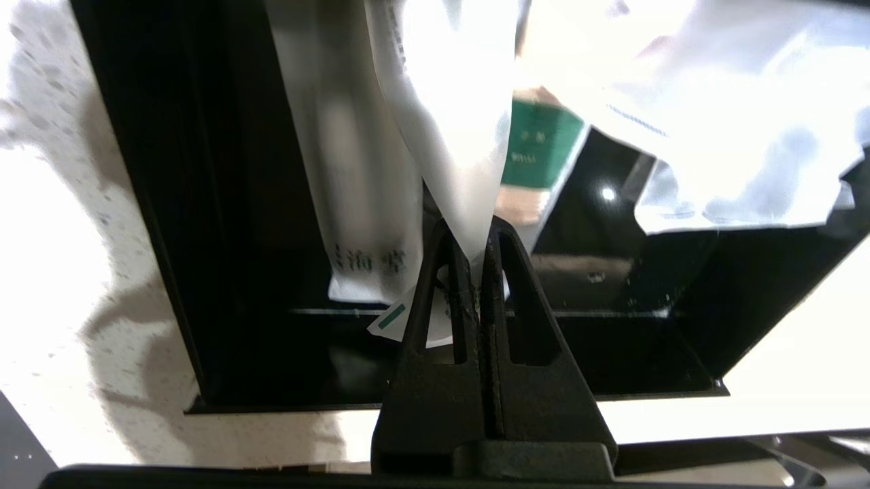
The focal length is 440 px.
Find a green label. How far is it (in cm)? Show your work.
Location: (545, 126)
Opposite edges: (537, 188), (549, 105)
Apparent size = √((549 - 537)² + (188 - 105)²) = 84 px
Physical size ≈ 2.7 cm
Depth = focal length · physical size / apparent size = 440 · 2.7 / 84 = 14.1 cm
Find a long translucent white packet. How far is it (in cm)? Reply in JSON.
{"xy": [442, 41], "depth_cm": 8.8}
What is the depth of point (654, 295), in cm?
20.0
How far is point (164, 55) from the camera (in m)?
0.10
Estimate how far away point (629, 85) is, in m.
0.11
